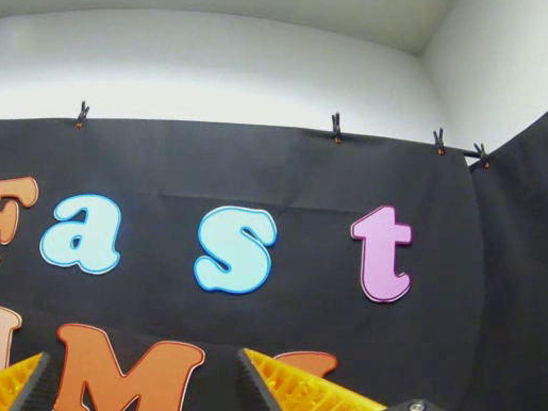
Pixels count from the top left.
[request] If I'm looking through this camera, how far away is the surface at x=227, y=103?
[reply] 1438 mm
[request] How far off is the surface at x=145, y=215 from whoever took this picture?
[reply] 763 mm
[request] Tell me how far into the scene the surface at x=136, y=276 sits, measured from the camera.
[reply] 704 mm
